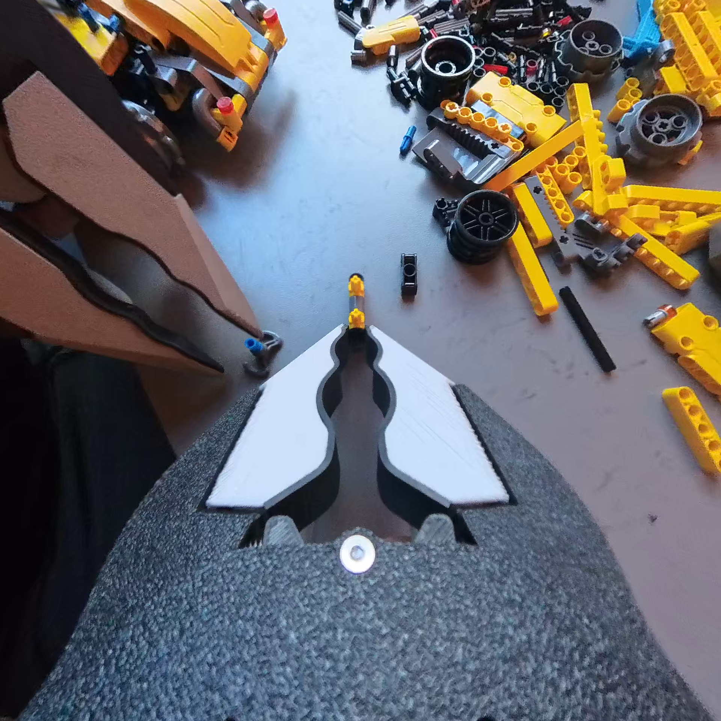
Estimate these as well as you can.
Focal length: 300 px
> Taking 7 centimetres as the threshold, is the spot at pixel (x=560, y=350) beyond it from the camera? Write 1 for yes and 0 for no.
1
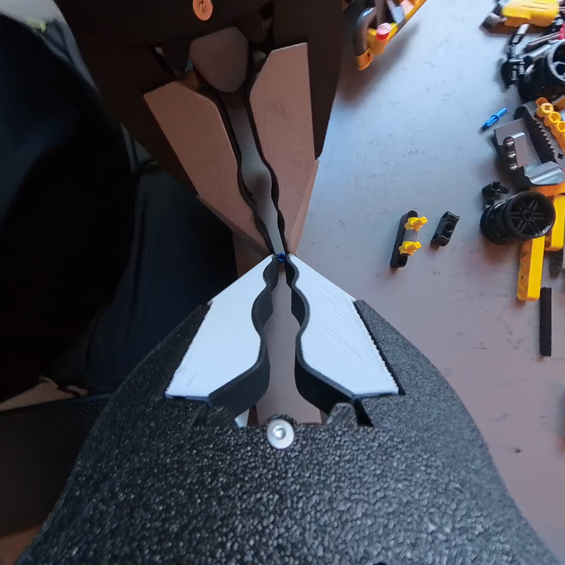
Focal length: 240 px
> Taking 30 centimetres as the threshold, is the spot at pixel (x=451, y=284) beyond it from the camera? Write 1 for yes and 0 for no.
0
